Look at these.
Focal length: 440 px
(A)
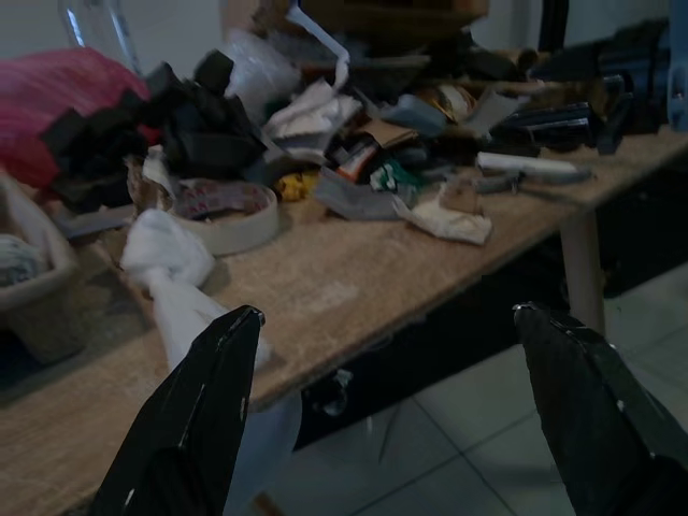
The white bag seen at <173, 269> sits 26.3 centimeters from the camera.
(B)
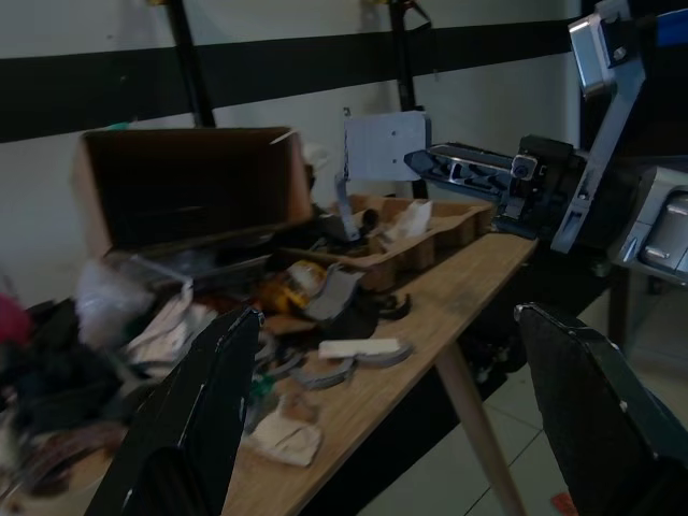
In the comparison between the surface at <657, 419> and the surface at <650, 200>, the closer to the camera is the surface at <657, 419>.
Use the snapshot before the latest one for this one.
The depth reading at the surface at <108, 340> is 24.2 centimeters.
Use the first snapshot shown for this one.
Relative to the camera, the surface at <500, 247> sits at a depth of 30.2 centimeters.
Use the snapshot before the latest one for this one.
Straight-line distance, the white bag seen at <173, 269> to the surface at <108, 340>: 5.3 centimeters.
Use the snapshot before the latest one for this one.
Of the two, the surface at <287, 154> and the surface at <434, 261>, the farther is the surface at <287, 154>.
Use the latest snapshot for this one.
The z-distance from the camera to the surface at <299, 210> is 55.6 centimeters.
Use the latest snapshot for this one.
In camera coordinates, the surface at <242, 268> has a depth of 53.1 centimeters.
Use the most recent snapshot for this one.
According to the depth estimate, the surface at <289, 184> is 56.1 centimeters from the camera.
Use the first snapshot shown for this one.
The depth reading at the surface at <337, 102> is 42.8 centimeters.
